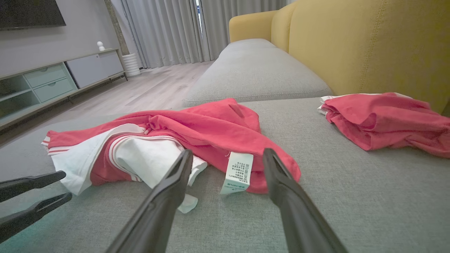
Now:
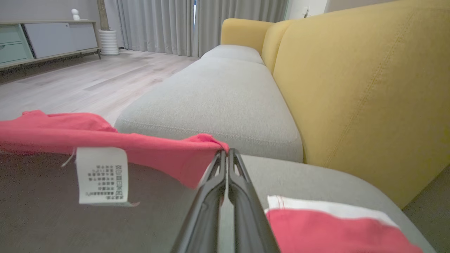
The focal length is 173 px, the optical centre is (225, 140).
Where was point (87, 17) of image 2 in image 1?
[109, 46]
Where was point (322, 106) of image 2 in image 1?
[343, 56]
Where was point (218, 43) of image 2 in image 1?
[228, 43]
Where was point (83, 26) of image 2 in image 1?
[109, 54]
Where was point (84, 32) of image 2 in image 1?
[111, 59]
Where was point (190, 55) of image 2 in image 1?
[203, 61]
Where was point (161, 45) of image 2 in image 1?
[175, 57]
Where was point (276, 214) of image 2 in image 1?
[329, 101]
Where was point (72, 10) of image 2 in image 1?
[97, 43]
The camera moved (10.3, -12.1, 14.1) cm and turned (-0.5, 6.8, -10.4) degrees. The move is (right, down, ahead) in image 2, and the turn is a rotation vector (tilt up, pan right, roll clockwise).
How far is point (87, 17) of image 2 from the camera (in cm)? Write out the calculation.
Same point in image 1: (109, 46)
Lens distortion: too large to triangulate
Estimated depth ≈ 246.1 cm
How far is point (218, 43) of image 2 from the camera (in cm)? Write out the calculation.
Same point in image 1: (228, 43)
Lens distortion: small
Without the rotation = (228, 43) rotated by (0.5, -6.8, 10.4) degrees = (225, 41)
Parallax in x = 225 - 218 = 7 px, too small to triangulate
Estimated depth ≈ 314.1 cm
